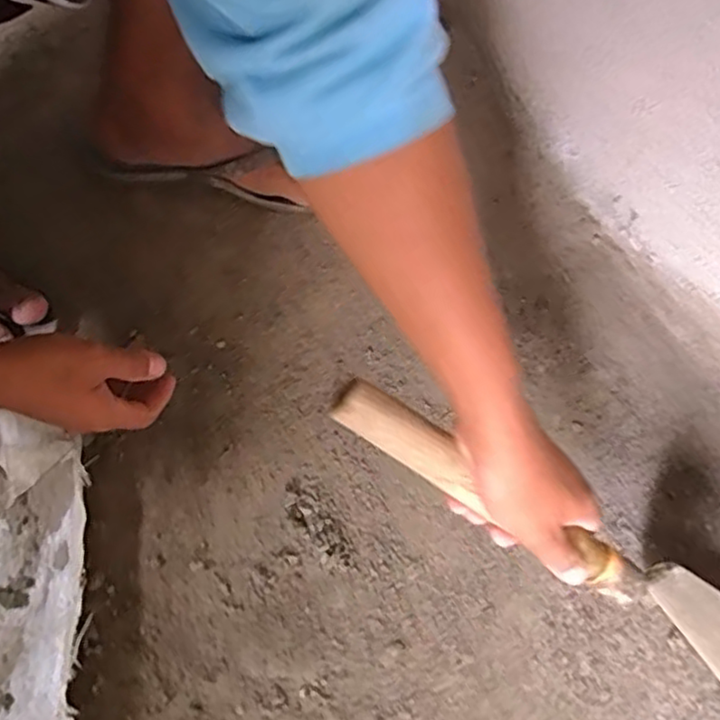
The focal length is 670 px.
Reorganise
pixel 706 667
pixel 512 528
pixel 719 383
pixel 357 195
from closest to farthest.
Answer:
1. pixel 357 195
2. pixel 512 528
3. pixel 706 667
4. pixel 719 383

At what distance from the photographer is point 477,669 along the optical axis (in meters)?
0.545

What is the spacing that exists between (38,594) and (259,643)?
18.4 centimetres

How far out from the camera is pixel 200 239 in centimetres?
67.5

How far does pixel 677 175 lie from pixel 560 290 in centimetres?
14.4

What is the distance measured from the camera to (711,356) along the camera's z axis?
62.8cm

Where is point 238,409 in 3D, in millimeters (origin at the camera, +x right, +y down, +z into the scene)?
(-113, 45, 607)

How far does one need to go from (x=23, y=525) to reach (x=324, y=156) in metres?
0.421

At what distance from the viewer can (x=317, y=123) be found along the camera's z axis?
12.24 inches

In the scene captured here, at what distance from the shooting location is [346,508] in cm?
57.9

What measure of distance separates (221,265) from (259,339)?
0.309 ft

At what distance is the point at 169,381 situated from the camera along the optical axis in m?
0.537

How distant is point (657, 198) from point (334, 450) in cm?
36.1

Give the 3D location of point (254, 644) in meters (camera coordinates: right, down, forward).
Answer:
(-0.085, 0.229, 0.534)

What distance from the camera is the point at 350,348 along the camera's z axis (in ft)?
2.072

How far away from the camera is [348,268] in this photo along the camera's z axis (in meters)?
0.669

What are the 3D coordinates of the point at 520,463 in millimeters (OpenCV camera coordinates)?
(94, 61, 402)

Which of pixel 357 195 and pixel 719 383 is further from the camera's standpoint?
pixel 719 383

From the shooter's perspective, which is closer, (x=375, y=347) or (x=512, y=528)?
(x=512, y=528)

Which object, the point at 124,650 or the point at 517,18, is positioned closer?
the point at 124,650

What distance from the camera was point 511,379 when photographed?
38.4 centimetres

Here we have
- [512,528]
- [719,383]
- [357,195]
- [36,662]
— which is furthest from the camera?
[719,383]
